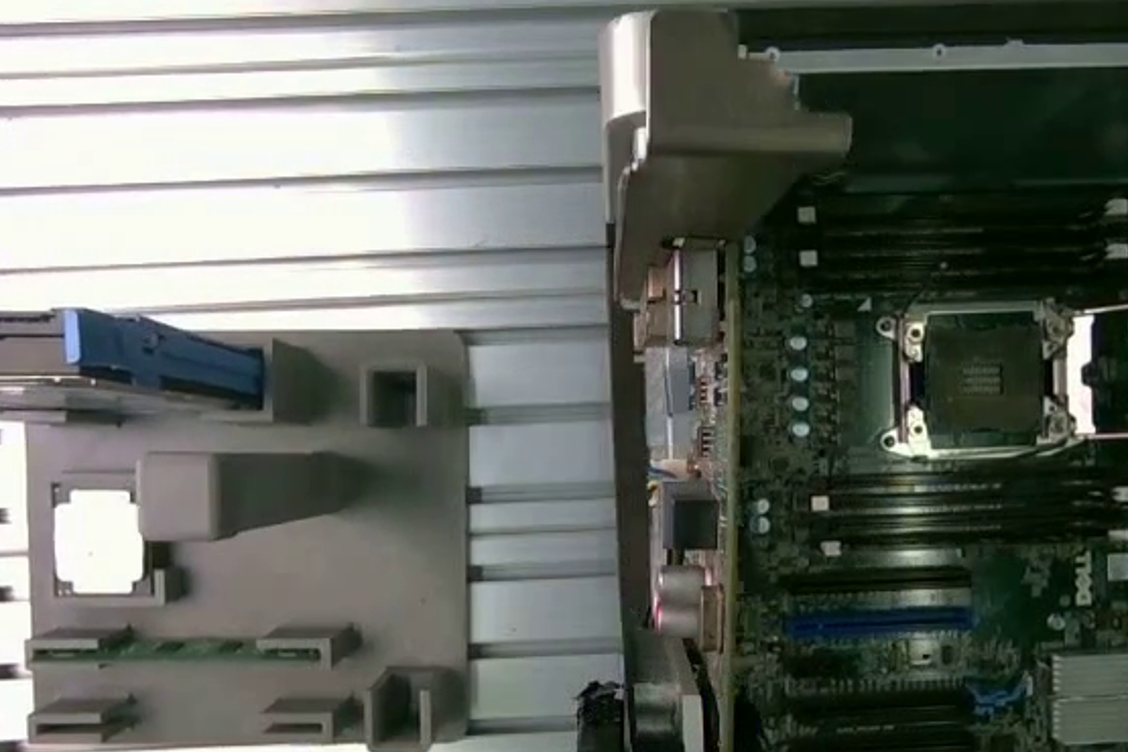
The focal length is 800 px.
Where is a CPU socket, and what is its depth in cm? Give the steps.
Location: (980, 364)
Opposite edges: (896, 383), (1063, 378)
Size in the image = sqrt((1063 - 896)**2 + (383 - 378)**2) = 167 px
Real size ~ 8.0 cm
Depth = focal length * real size / size in the image = 800 * 8.0 / 167 = 38.3 cm
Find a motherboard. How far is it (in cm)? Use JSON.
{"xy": [988, 446], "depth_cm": 38.8}
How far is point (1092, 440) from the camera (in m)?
0.387
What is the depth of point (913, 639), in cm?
39.2
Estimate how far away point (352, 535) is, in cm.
40.0
